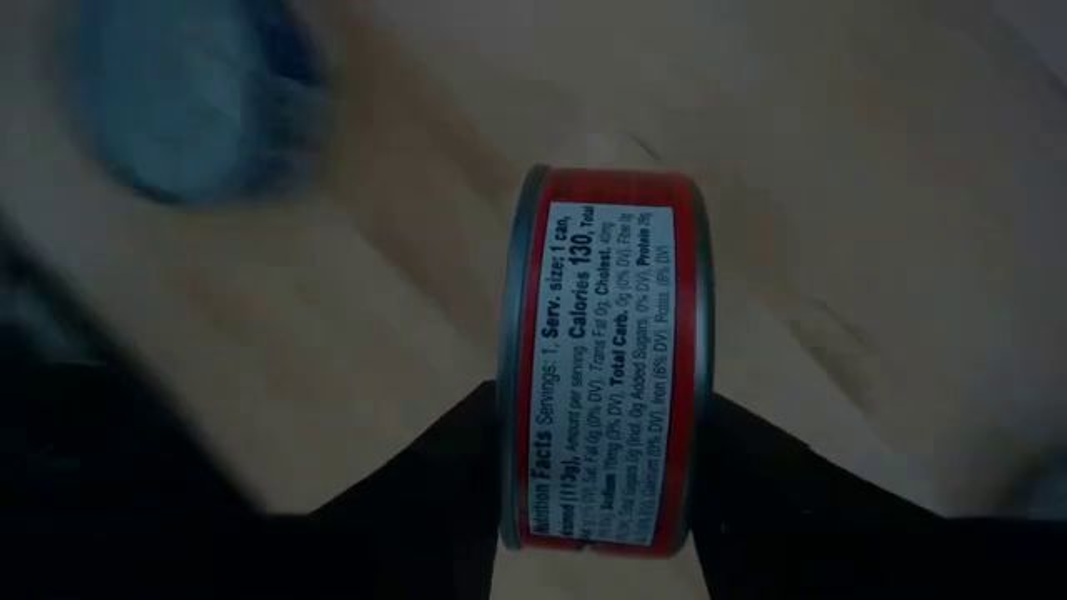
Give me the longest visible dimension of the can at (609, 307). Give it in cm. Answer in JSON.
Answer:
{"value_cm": 6.3}
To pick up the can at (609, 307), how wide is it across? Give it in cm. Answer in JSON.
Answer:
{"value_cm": 3.2}
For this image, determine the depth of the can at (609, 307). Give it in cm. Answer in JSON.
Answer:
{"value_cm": 7.9}
